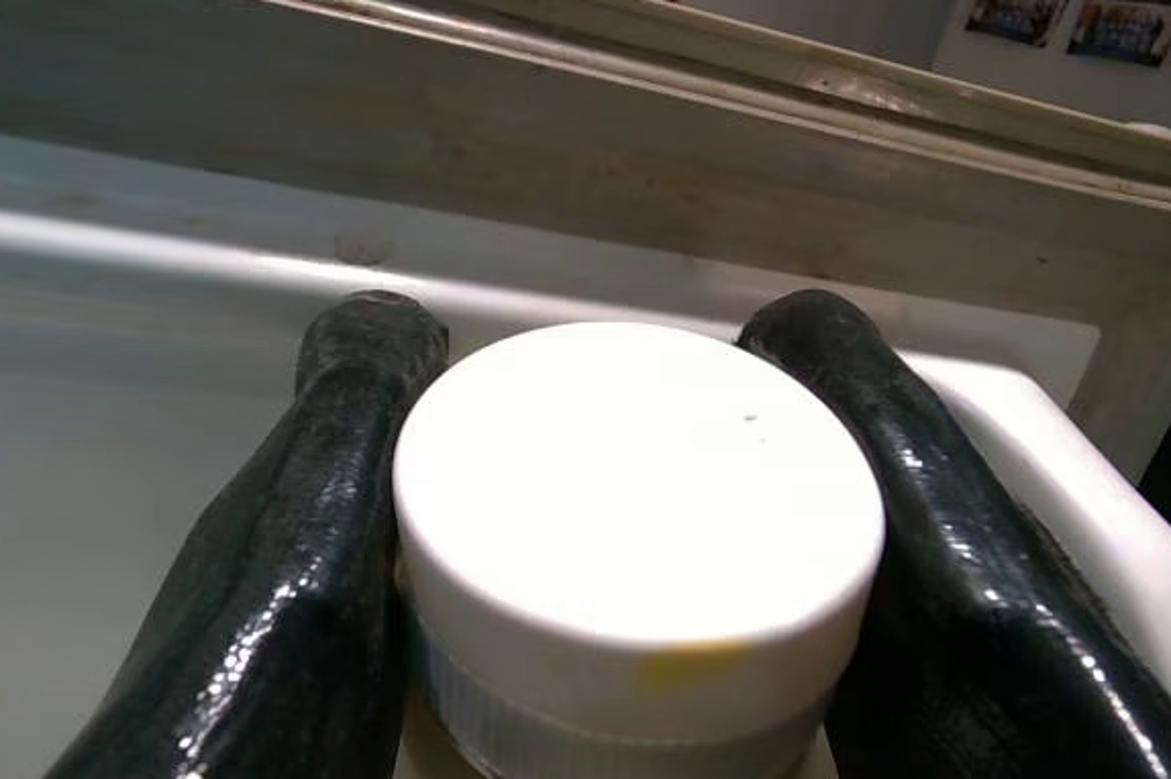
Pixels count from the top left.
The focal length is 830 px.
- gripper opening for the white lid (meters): 0.035
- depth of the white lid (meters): 0.061
